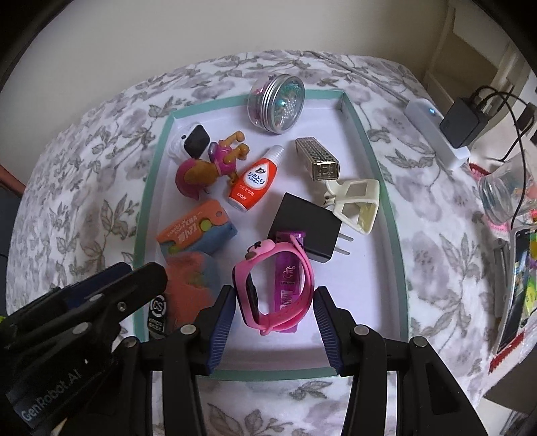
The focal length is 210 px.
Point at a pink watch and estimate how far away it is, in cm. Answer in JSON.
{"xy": [286, 318], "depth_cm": 12.2}
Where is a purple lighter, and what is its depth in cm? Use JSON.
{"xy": [288, 271], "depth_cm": 14.1}
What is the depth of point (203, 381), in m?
0.150
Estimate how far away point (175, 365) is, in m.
0.055
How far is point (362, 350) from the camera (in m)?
0.064
